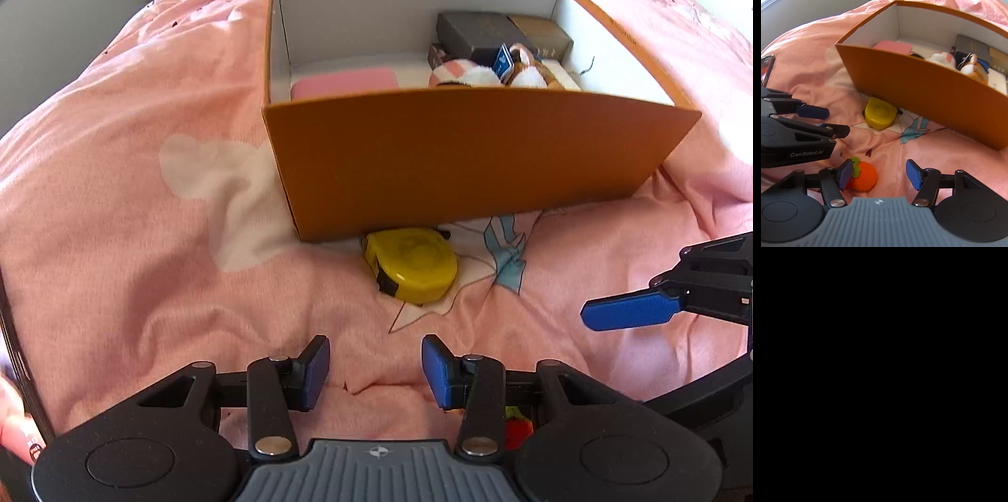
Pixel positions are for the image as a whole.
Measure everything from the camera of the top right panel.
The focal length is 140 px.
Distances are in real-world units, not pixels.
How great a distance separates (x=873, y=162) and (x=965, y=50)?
0.861 ft

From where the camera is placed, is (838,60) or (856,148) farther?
(838,60)

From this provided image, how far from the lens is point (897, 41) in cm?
33.2

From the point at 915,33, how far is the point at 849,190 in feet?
1.228

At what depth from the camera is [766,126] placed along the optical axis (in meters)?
0.081

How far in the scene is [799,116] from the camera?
171mm

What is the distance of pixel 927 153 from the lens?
0.199m

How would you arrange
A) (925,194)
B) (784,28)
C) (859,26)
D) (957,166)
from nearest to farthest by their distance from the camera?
(925,194)
(957,166)
(859,26)
(784,28)

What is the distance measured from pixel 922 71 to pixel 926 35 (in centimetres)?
23.2

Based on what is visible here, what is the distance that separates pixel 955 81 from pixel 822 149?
148 millimetres

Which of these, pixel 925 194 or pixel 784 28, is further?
pixel 784 28

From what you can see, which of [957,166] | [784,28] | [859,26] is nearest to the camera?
[957,166]

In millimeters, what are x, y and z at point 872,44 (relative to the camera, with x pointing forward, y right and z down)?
(255, -23, -161)

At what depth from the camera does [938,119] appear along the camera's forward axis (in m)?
0.215

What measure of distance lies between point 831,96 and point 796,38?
0.168 m

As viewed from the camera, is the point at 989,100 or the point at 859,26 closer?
the point at 989,100

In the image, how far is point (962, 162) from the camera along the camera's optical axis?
0.175 m

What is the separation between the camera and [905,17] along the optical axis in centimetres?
27.5

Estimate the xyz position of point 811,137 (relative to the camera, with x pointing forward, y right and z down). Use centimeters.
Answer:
(11.1, -6.3, 1.2)

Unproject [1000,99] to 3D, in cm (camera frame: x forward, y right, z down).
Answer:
(11.1, 12.3, -2.6)

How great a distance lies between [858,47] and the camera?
0.159 meters

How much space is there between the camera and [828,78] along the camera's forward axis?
9.74 inches

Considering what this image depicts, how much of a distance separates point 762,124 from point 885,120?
18.1 centimetres
